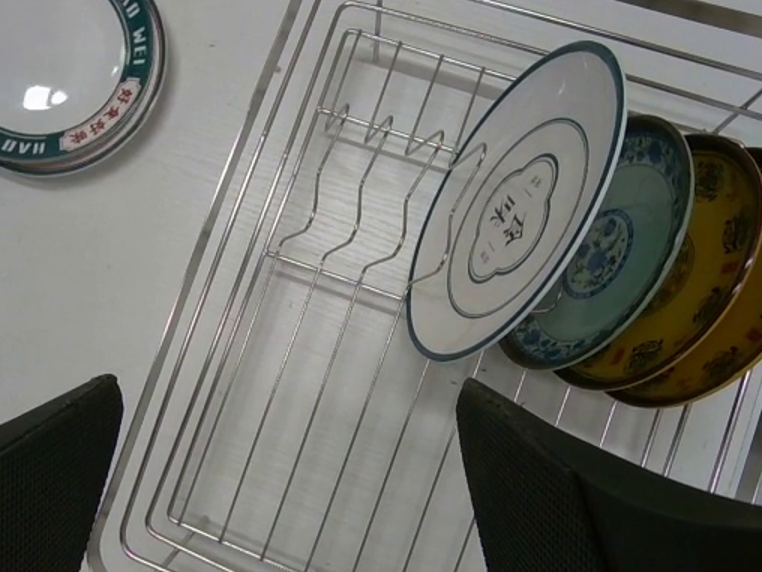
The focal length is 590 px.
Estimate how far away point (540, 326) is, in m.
0.355
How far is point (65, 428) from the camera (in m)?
0.115
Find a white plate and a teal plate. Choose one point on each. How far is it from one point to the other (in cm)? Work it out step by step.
White plate: pixel (513, 210), depth ≈ 32.2 cm
Teal plate: pixel (623, 260), depth ≈ 30.8 cm
Gap in the image plane ≈ 6.1 cm
Depth gap = 32.2 − 30.8 = 1.4 cm
Straight-line distance = √(gap in the image plane² + depth gap²) = √(6.1² + 1.4²) = 6.3 cm
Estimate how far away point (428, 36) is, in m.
0.432
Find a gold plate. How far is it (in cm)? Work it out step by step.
Position in the image: (717, 255)
Edges: (616, 390), (747, 153)
Size in pixels = √((747 − 616)² + (390 − 153)²) = 271 px
Physical size ≈ 12.9 cm
Depth = focal length × physical size / size in pixels = 590 × 12.9 / 271 = 28.1 cm
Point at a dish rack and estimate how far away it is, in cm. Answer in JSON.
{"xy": [287, 515], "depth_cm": 41.4}
